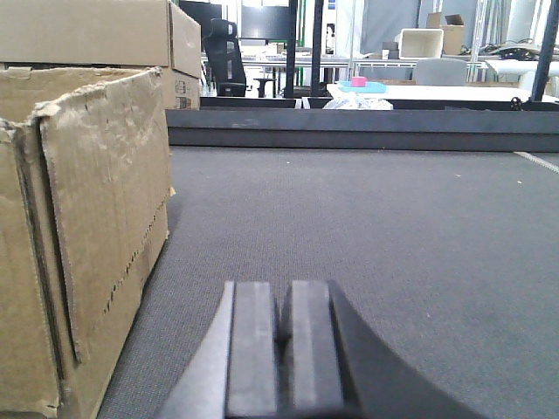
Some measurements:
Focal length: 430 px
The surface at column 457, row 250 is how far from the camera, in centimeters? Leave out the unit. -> 49.3
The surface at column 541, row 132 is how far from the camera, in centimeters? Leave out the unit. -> 92.1
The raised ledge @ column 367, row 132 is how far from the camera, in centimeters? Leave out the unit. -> 92.4
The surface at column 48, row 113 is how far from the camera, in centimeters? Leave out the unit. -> 20.1
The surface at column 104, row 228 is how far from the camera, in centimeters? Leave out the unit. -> 28.4
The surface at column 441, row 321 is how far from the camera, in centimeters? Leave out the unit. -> 37.2
